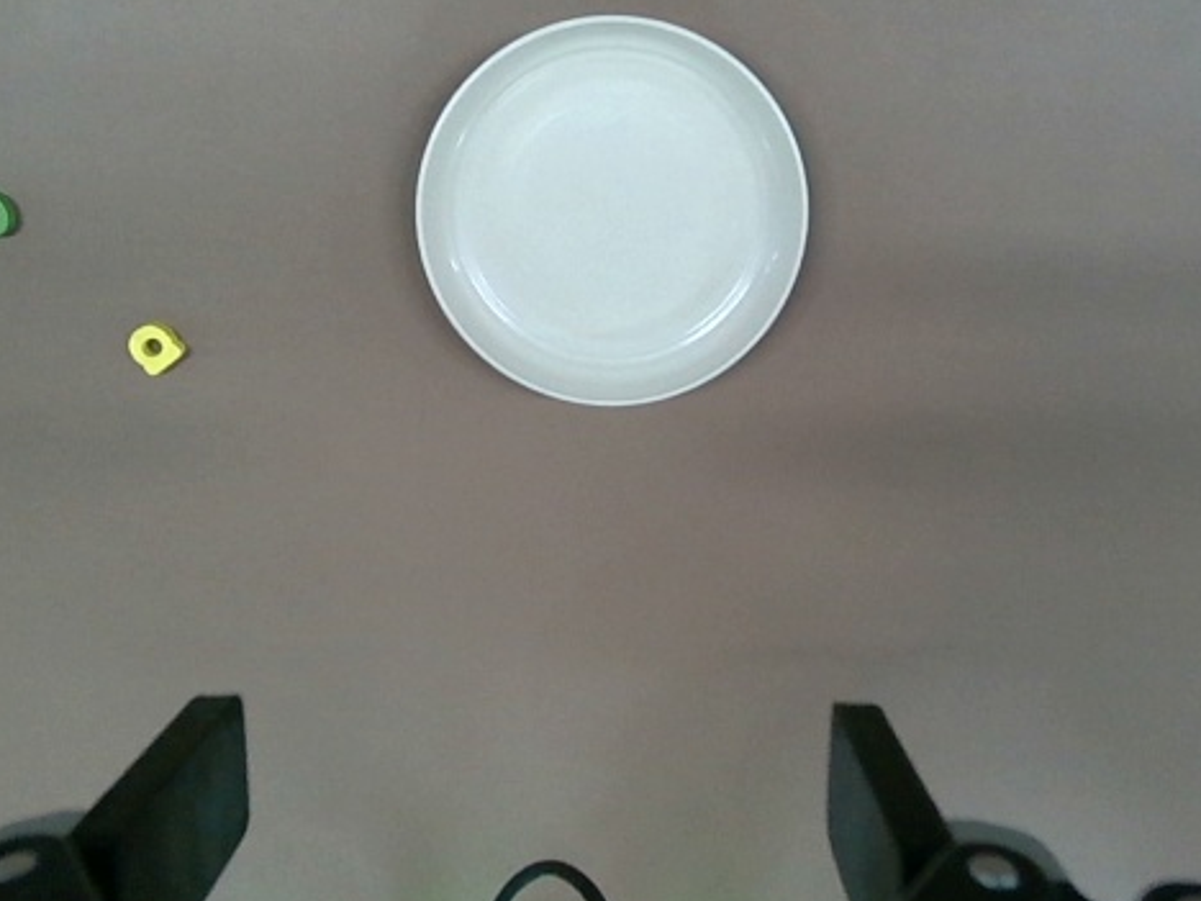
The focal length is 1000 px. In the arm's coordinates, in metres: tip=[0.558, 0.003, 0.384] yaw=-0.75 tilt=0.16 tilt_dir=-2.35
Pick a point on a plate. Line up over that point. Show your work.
Plate: pixel (614, 211)
Going straight down, the gripper lands at: (587, 278)
Gap right in the picture ≈ 0.015 m
Gap up in the picture ≈ 0.036 m
Picture right, in the arm's axes = (cos(yaw), sin(yaw)) = (cos(-0.75), sin(-0.75)) = (0.732, -0.682)
Picture up, in the arm's axes = (-sin(yaw), cos(yaw)) = (0.682, 0.732)
Move = gap right · picture right + gap up · picture up = 0.015 · (0.732, -0.682) + 0.036 · (0.682, 0.732) = (0.036, 0.016) m
Target = tip + move = (0.558, 0.003) + (0.036, 0.016) = (0.594, 0.019) m
Length of the move = √(0.036² + 0.016²) = 0.039 m
Already lined up (within 0.02 m)? 0.039 ≥ 0.02, so no
